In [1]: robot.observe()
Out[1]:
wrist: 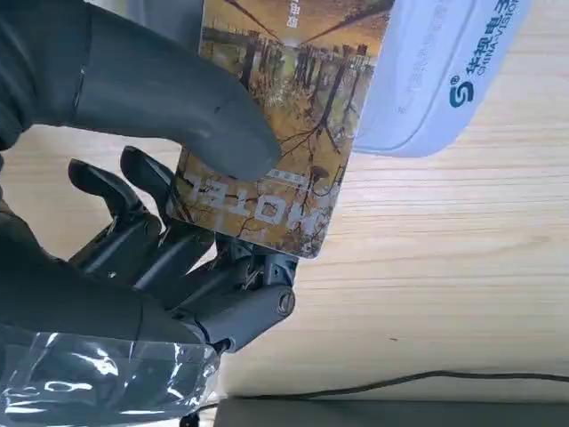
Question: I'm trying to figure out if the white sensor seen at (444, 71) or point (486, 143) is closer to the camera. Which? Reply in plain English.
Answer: Comparing the white sensor seen at (444, 71) and point (486, 143), the smaller distance from the camera belongs to the white sensor seen at (444, 71).

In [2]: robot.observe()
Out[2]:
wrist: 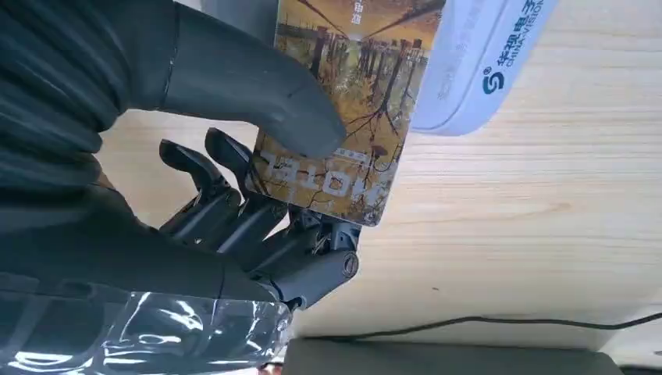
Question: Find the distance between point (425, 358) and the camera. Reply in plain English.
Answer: From where the picture was taken, point (425, 358) is about 372 mm away.

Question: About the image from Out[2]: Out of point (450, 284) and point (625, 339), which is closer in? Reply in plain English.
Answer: Comparing point (450, 284) and point (625, 339), the smaller distance from the camera belongs to point (450, 284).

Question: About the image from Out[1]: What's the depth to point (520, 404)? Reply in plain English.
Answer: The z-distance from the camera to point (520, 404) is 386 mm.

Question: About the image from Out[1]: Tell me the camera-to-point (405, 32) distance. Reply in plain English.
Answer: The camera sees point (405, 32) at a depth of 121 mm.

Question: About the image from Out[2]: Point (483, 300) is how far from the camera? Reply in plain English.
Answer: The range from the camera to point (483, 300) is 319 mm.

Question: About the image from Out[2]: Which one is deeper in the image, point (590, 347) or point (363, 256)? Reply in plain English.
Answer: Of the two, point (363, 256) and point (590, 347), the farther is point (590, 347).

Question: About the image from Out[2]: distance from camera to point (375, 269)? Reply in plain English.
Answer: In camera coordinates, point (375, 269) has a depth of 290 mm.

